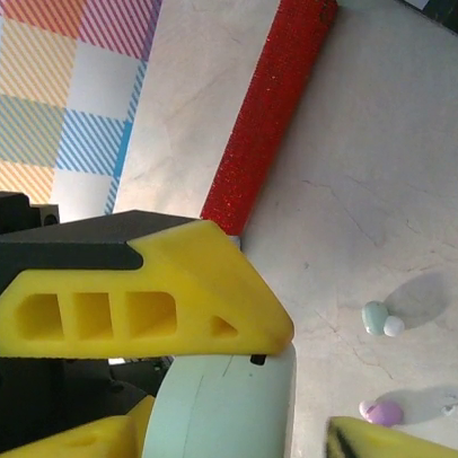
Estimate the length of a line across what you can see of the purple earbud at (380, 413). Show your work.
Physical size ~ 2.6 cm
Edge pixels: (360, 413), (403, 413)
Size in pixels = 403 - 360 = 43 px
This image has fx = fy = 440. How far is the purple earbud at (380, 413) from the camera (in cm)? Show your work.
Depth = focal length * physical size / size in pixels = 440 * 2.6 / 43 = 26.6 cm
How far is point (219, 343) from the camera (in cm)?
9.1
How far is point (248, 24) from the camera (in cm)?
39.6
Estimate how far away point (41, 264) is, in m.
0.09
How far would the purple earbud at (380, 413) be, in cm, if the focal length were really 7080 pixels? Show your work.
Depth = focal length * physical size / size in pixels = 7080 * 2.6 / 43 = 428.1 cm
